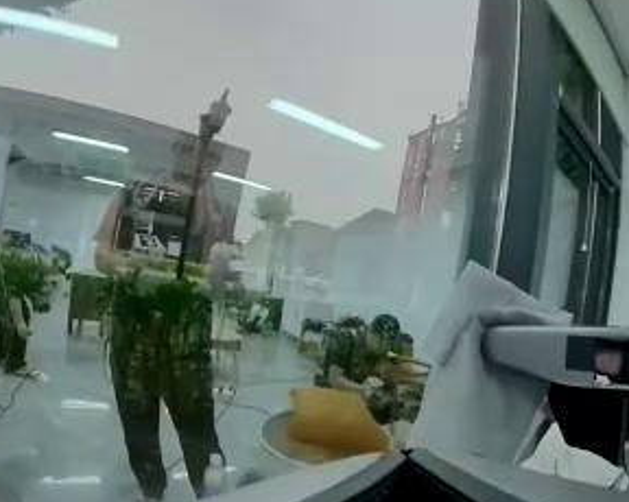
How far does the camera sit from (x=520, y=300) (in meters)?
0.197

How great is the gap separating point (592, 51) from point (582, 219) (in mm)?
727

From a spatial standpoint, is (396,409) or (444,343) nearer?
(444,343)

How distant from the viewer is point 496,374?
17.5 centimetres

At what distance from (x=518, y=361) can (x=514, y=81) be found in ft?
3.516

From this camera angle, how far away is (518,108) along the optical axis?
85.9cm

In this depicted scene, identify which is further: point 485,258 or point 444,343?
point 485,258

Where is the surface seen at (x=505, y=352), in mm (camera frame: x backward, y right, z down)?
(-170, 115, 61)

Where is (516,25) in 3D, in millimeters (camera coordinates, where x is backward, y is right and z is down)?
(-903, 643, -820)

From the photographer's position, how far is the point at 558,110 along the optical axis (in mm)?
805

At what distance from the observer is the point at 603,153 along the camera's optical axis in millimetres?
1032

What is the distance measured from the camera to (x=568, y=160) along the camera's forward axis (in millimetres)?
1001

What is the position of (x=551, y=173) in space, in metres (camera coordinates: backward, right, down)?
(-0.772, 0.652, -0.242)

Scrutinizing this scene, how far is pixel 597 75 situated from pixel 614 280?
945 mm

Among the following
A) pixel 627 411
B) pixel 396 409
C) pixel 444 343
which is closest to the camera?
pixel 627 411

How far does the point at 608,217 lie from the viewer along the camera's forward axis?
1.184m

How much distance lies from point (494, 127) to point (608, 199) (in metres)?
0.880

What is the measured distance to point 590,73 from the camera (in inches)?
36.60

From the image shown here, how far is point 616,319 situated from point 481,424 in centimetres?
159.6

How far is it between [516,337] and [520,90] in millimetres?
1033

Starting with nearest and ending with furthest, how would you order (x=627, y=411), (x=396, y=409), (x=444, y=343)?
(x=627, y=411)
(x=444, y=343)
(x=396, y=409)

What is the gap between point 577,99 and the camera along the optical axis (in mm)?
911

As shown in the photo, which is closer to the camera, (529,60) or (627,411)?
(627,411)
